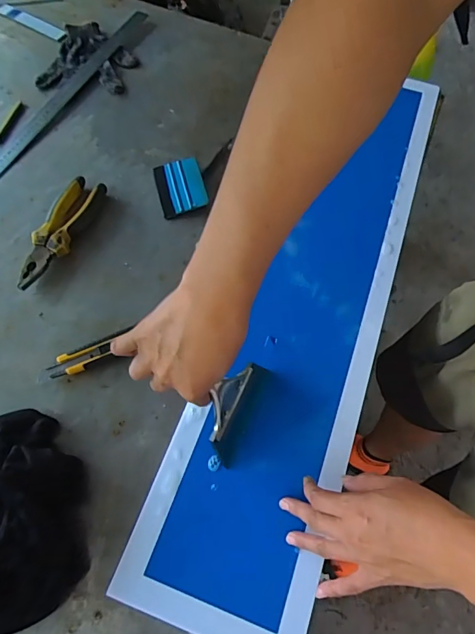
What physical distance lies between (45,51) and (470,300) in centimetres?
81.8

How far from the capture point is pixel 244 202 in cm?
29.1

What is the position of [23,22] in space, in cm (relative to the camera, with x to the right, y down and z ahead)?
(-40.0, -55.0, 80.7)

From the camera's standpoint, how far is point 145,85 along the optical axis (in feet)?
2.495

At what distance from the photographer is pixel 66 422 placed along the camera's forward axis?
1.680 feet

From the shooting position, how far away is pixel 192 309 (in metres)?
0.335

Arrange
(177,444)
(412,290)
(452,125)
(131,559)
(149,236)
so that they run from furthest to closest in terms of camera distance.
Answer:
(452,125) > (412,290) > (149,236) > (177,444) > (131,559)

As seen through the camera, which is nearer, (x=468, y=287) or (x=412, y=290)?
(x=468, y=287)

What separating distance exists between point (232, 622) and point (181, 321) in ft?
1.043

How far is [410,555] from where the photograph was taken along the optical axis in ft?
1.173

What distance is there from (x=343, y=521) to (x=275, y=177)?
309 mm

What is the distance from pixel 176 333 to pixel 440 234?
1.484 meters

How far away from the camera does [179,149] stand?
698 millimetres

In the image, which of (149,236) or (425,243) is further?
(425,243)

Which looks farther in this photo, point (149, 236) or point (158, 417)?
point (149, 236)

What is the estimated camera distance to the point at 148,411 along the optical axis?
1.708 feet

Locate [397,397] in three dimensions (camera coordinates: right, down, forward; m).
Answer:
(0.297, 0.149, 0.802)

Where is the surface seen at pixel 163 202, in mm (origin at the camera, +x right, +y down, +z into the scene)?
(-111, -171, 647)

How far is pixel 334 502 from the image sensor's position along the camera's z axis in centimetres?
40.9

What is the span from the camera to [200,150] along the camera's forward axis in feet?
2.270

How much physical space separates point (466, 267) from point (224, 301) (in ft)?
4.698

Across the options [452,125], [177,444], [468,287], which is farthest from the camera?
[452,125]

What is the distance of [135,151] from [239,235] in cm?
47.0
